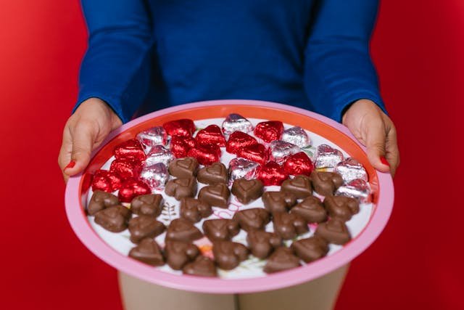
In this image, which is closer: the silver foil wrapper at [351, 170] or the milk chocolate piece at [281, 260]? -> The milk chocolate piece sits closer.
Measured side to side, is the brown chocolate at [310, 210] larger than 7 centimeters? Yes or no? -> no
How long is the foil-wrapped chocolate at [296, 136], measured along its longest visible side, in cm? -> 3.0 centimeters or so.
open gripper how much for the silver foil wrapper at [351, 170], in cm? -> I'd estimate 3.1 centimeters.
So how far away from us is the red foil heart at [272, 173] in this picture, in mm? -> Maybe 823 millimeters.
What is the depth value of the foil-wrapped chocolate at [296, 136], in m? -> 0.881 meters or so.
